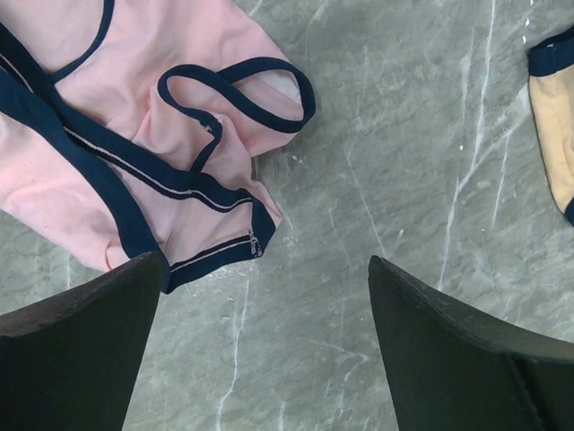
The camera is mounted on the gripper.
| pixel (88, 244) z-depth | 19 cm |
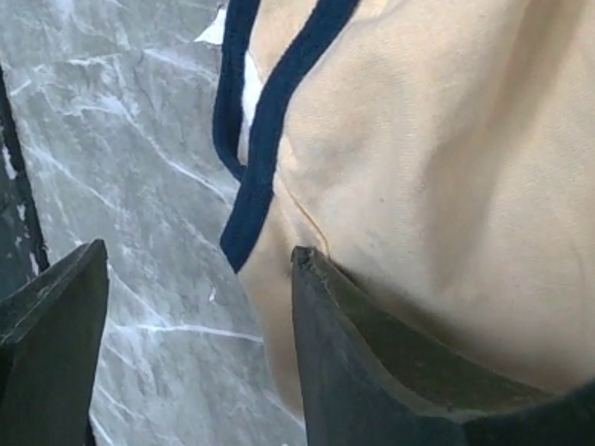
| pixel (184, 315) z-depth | 20 cm |
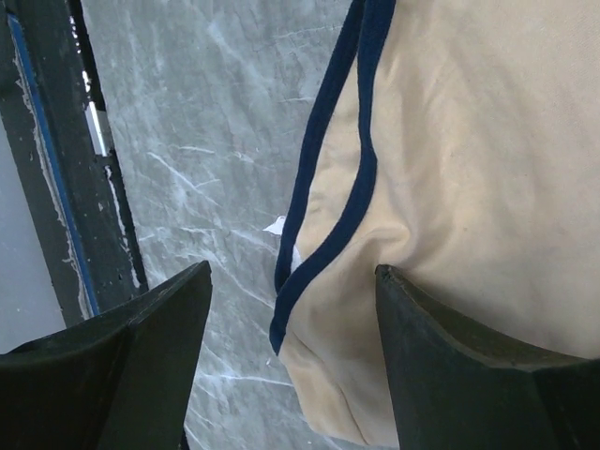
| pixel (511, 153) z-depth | 11 cm |
